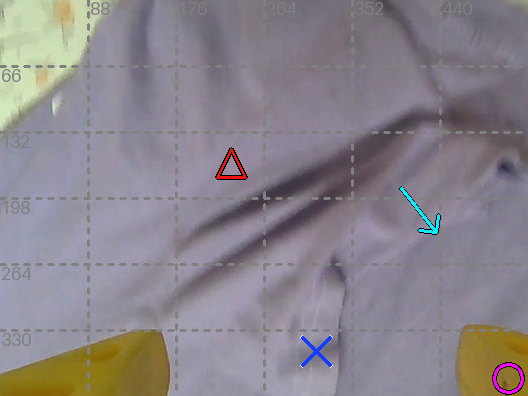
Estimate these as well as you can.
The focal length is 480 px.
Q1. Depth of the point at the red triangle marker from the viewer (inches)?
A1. Estimated at 9.8 inches.

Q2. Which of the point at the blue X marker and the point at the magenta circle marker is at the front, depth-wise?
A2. I'd say the point at the magenta circle marker.

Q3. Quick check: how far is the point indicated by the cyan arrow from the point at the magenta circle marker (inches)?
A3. My estimate is 5.7 inches.

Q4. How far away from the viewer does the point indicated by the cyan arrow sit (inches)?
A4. About 8.3 inches.

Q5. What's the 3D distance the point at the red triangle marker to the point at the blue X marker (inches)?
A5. Somewhere around 4.1 inches.

